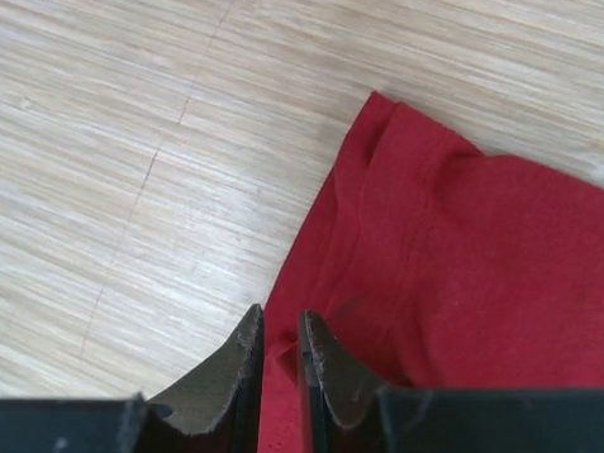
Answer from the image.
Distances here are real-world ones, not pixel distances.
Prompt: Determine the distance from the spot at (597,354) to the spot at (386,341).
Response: 0.073 m

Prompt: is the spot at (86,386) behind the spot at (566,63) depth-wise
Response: yes

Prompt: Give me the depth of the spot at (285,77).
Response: 0.186 m

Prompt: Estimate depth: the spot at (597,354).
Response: 0.173 m

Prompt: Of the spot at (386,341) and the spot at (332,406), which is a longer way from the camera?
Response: the spot at (386,341)

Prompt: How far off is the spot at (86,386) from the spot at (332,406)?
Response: 0.187 m

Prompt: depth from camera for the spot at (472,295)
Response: 0.177 m

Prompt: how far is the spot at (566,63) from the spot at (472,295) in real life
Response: 0.082 m

